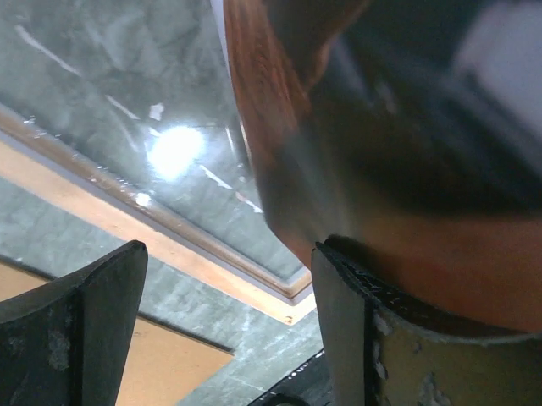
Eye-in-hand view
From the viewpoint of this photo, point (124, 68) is 15.6 centimetres away.
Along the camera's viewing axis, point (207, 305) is 25.9 centimetres out.
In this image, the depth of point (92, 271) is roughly 10.3 centimetres.
